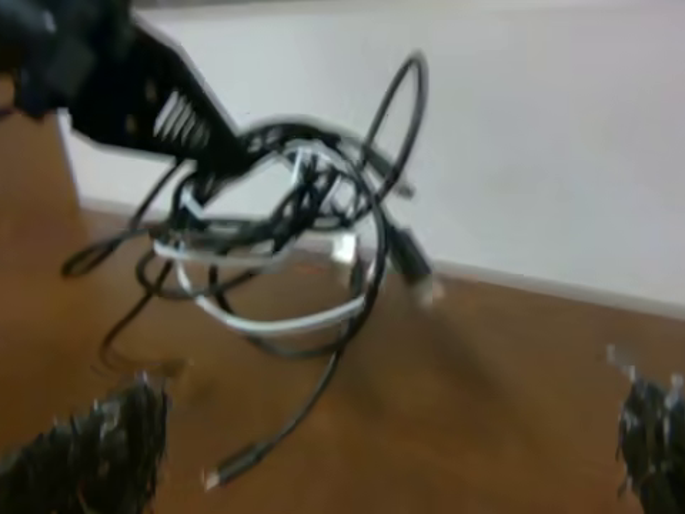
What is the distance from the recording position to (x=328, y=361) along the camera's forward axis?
1.642 ft

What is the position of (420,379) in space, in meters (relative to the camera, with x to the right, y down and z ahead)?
(0.080, 0.124, 0.466)

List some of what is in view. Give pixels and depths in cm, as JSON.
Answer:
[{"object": "pale wall", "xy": [615, 143], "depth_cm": 51.1}]

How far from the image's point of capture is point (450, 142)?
60.5 cm

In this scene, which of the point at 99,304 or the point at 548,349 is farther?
the point at 99,304

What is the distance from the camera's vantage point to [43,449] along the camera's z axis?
0.07 m

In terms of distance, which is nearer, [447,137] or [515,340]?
[515,340]

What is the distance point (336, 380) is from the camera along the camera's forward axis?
47.2cm

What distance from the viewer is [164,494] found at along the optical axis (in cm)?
35.8

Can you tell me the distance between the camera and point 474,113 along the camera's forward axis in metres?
0.58

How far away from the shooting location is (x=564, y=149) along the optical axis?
1.771ft

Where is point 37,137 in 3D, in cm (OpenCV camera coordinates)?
(-59.7, -23.5, 95.9)

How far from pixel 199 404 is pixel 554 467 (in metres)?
0.32

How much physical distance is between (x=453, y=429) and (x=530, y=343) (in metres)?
0.17

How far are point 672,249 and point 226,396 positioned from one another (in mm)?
531

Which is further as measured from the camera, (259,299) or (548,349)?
(259,299)

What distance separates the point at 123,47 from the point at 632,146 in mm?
518

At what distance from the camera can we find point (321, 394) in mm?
453
